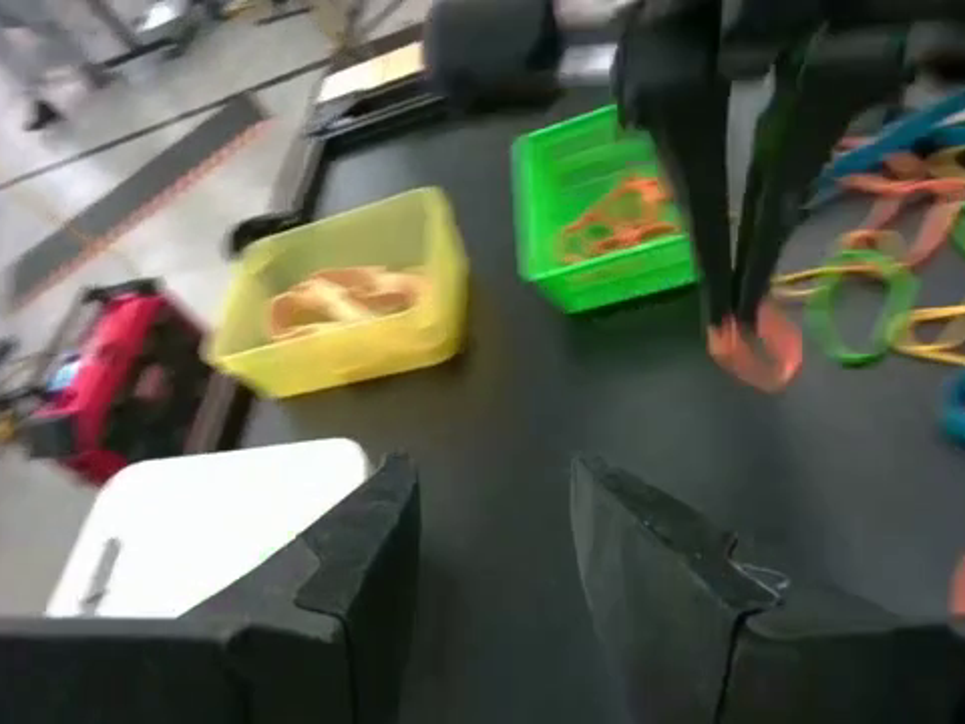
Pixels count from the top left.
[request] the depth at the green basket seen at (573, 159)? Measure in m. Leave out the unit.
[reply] 0.495
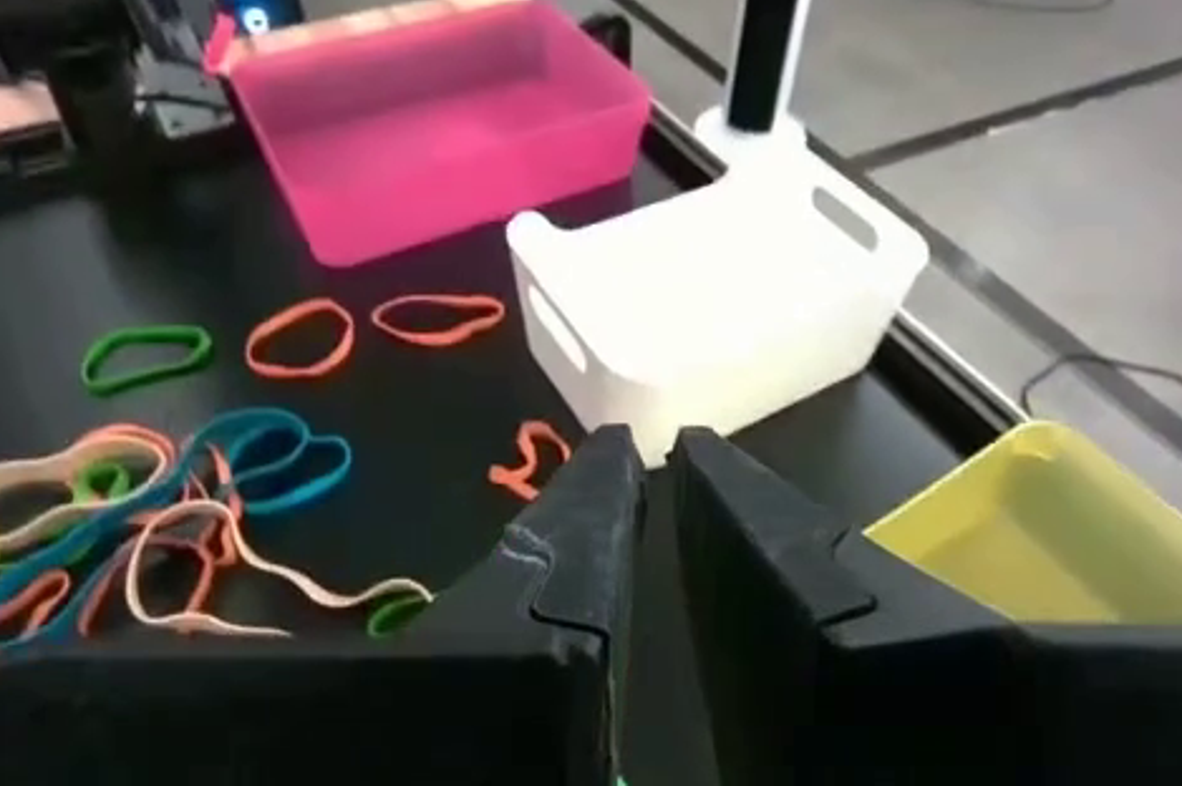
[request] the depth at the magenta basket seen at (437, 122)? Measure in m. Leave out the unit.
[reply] 0.650
